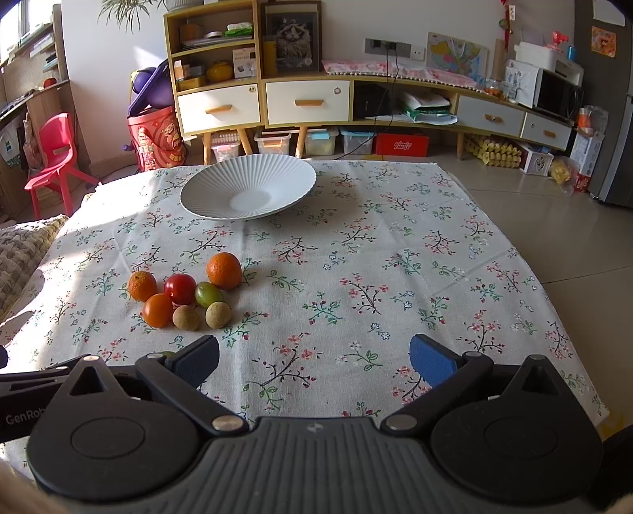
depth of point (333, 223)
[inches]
Approximately 16.2 in.

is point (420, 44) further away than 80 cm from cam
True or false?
True.

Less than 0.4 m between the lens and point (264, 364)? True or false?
True.

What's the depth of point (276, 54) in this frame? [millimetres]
Approximately 1127 mm.

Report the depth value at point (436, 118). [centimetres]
Approximately 117.0 cm.

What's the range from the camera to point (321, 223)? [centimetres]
Approximately 41.2 cm.

